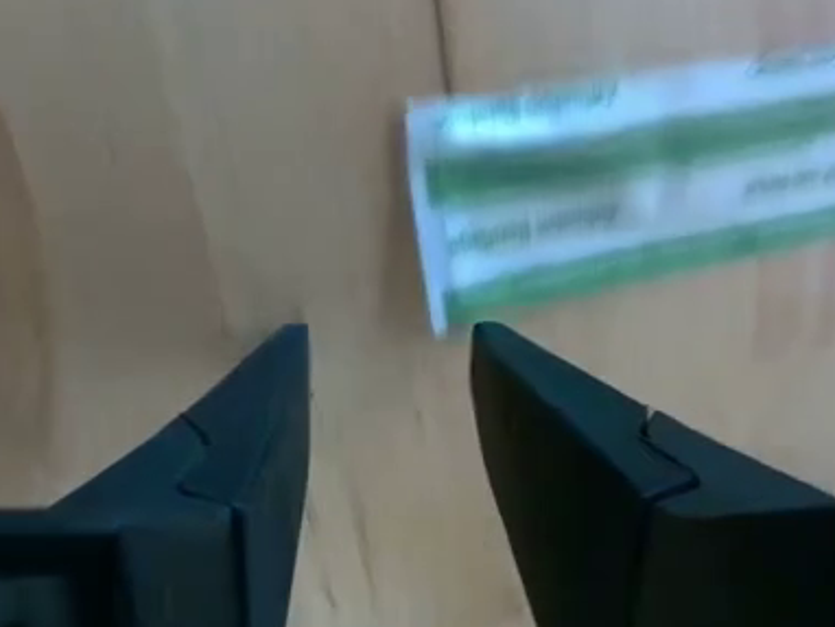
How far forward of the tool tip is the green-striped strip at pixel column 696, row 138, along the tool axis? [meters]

0.016m.

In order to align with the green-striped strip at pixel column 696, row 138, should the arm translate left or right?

Right.

